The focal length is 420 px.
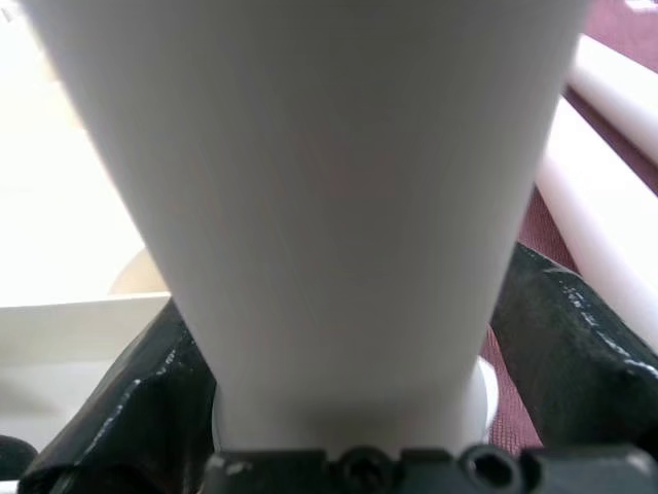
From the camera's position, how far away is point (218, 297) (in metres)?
0.06

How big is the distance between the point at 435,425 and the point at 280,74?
0.05 m

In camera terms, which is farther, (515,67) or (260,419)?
(260,419)

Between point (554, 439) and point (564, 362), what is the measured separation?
1.3 centimetres

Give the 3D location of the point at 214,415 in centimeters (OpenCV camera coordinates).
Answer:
(-1.8, 2.8, 6.6)

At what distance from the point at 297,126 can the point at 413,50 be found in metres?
0.01

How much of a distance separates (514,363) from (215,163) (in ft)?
0.21

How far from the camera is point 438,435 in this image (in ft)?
0.21

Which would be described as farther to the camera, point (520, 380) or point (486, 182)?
point (520, 380)

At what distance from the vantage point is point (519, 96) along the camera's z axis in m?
0.04

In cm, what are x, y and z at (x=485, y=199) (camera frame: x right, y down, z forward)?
(1.8, -0.5, 4.8)

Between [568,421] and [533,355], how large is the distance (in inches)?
0.42

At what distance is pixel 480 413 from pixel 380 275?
3.7cm

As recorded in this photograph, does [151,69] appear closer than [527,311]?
Yes

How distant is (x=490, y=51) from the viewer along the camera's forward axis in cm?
3.8

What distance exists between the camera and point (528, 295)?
0.07 metres

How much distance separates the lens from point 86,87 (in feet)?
0.13

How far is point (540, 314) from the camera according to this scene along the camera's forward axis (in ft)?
0.22

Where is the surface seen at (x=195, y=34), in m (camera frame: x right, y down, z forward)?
(-0.012, -0.018, 0.035)

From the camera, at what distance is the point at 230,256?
0.163 ft

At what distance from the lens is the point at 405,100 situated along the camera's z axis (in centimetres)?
3.9
